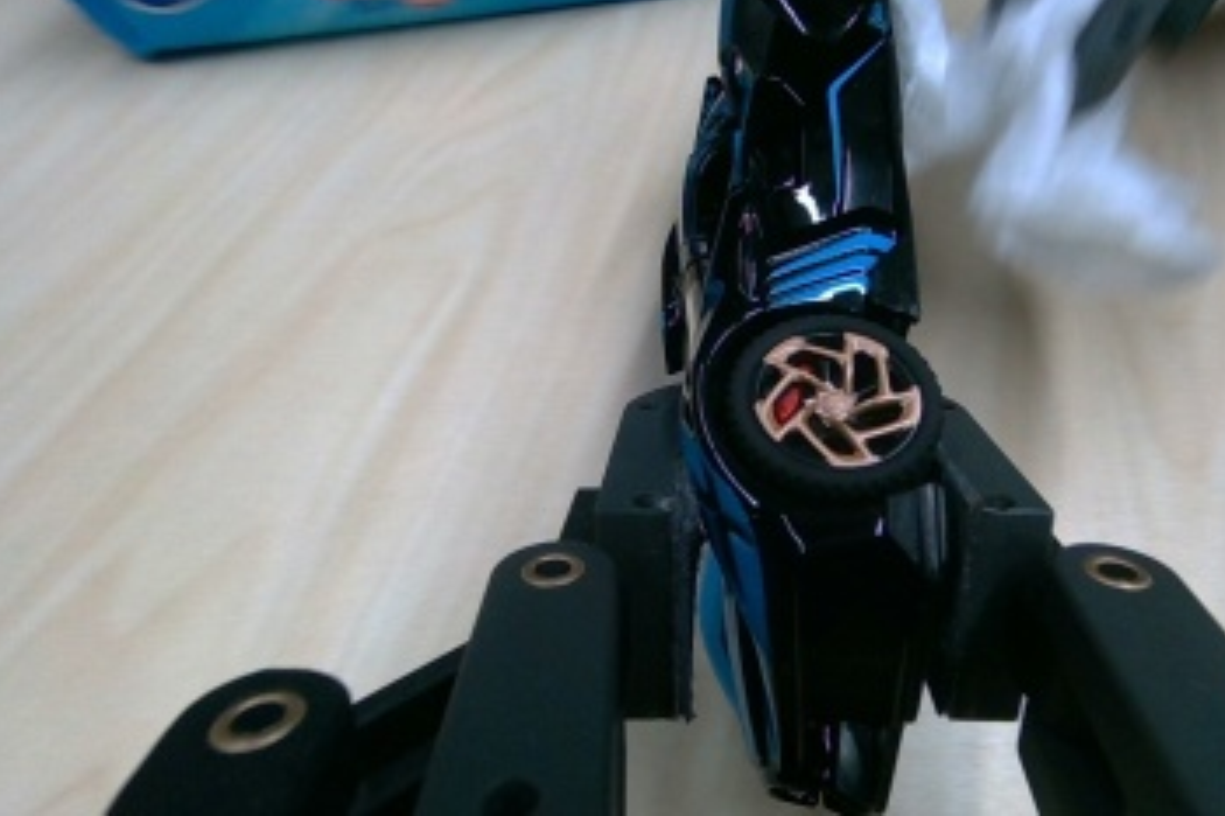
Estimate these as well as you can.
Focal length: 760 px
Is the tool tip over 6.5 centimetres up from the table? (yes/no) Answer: no
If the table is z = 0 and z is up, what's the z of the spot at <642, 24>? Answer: Its height is 0.0 centimetres.
